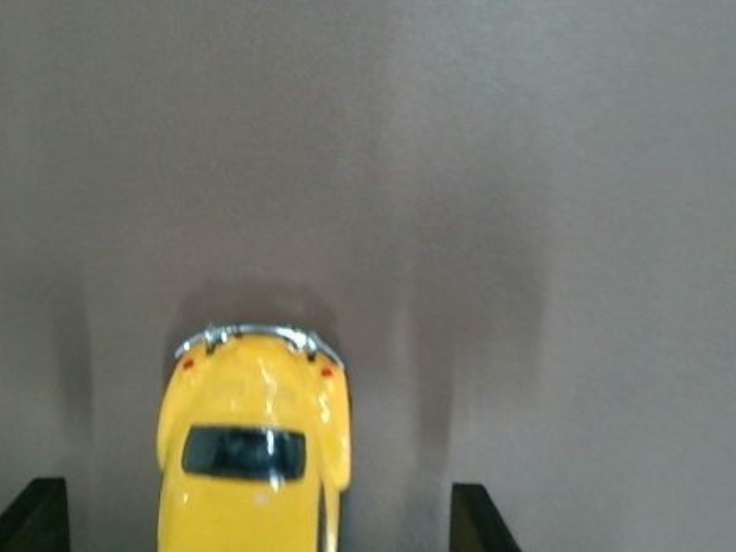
Operator: what is distance of the spot at (611, 12) to the camera
In metres, please. Round it. Just the number.
Robot: 0.16
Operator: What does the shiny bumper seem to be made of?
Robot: Chrome-coloured metal or plastic
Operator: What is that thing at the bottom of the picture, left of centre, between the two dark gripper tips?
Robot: A yellow toy car
Operator: Report the point-to-point distance between the yellow beetle car located at (248, 519) and the spot at (571, 147). In metres, please. Round it. Just the number.
Robot: 0.11
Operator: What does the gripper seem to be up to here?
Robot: It seems to be lining up to grasp a small yellow toy car.
Operator: Estimate the camera's range to the yellow beetle car located at (248, 519). In metres, please. Round it. Just the number.
Robot: 0.13
Operator: I'd like the distance from the camera to the spot at (483, 326). In metres, please. Round it. Just the number.
Robot: 0.16
